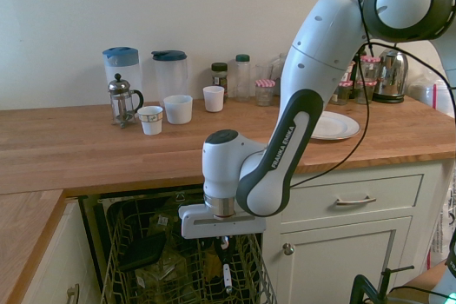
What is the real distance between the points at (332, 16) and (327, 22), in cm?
1.1
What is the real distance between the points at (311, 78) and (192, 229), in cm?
43.3
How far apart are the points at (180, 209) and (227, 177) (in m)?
0.150
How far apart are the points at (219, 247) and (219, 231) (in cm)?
5.3
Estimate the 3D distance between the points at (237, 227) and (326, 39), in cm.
45.9
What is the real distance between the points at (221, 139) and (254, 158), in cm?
7.9
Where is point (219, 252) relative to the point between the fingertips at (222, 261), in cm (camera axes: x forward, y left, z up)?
-2.7, 0.8, 3.0
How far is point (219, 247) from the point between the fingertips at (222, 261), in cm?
5.7
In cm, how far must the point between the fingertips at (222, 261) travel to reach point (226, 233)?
10.3
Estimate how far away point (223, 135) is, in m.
0.719
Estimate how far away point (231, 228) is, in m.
0.809
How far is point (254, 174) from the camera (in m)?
0.633
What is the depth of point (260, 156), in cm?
70.5
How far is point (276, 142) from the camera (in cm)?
61.0
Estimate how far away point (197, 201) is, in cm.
78.5
